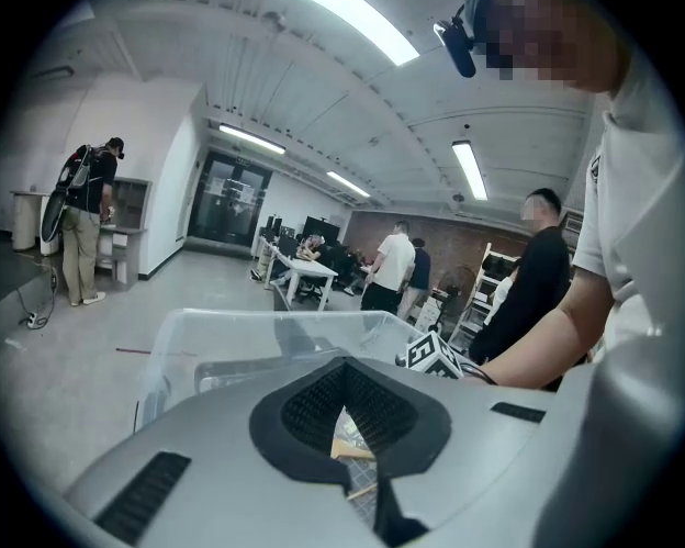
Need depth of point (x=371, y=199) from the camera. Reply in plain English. Point (x=371, y=199) sits 473.6 cm from the camera.
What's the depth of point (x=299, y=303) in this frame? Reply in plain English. Point (x=299, y=303) sits 264.8 cm from the camera.
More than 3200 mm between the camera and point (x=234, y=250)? Yep
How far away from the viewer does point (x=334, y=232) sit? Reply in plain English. The depth of point (x=334, y=232) is 520.5 cm.
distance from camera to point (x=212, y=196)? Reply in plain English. From the viewpoint of this photo, point (x=212, y=196) is 334.2 cm away.
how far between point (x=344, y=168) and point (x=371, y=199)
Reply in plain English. The direct distance between point (x=344, y=168) and point (x=371, y=199) works out to 155.5 cm.
